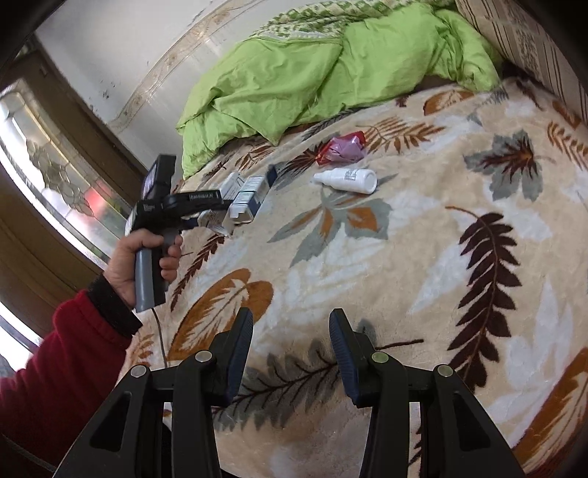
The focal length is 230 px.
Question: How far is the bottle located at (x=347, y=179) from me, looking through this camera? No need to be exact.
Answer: about 26 centimeters

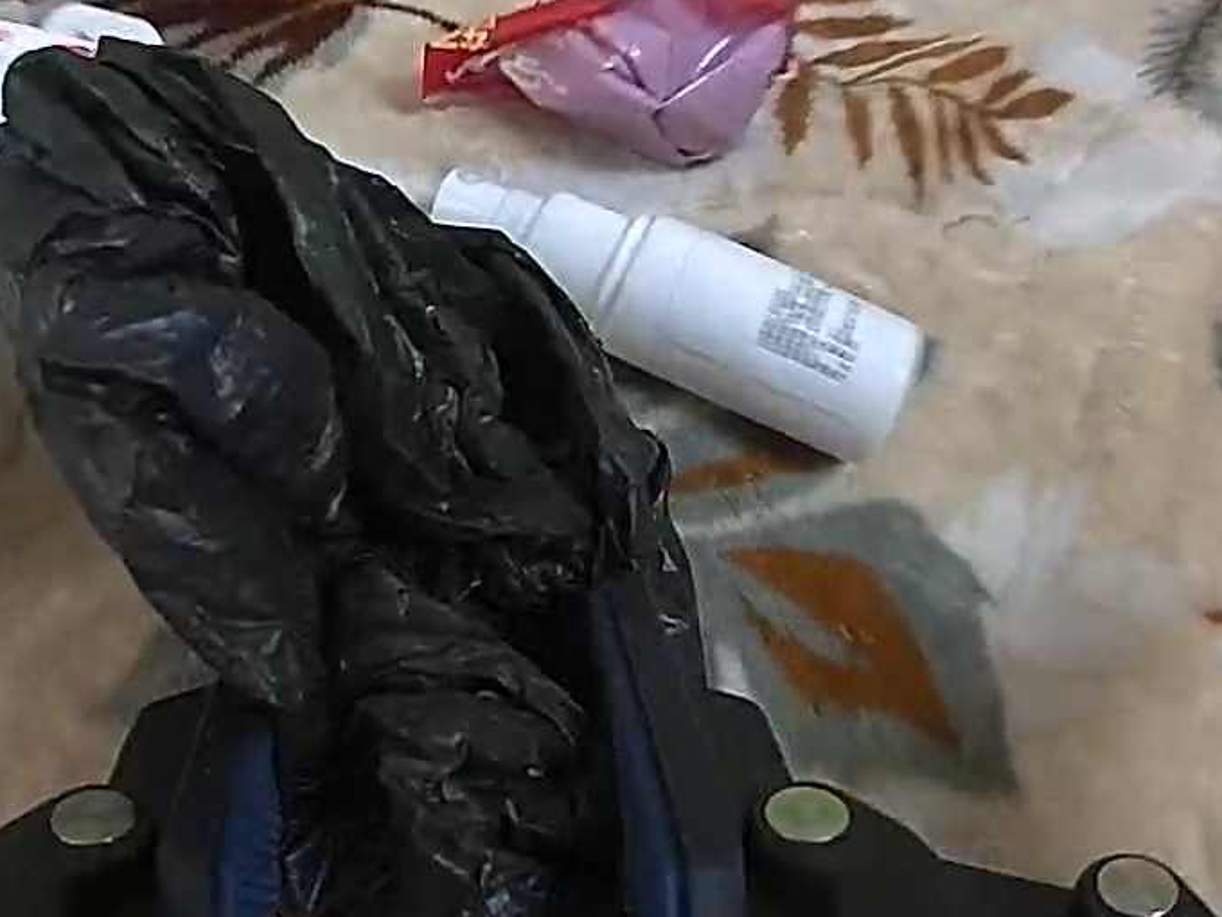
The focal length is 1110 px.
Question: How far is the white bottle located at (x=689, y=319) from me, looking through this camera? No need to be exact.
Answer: about 20 centimeters

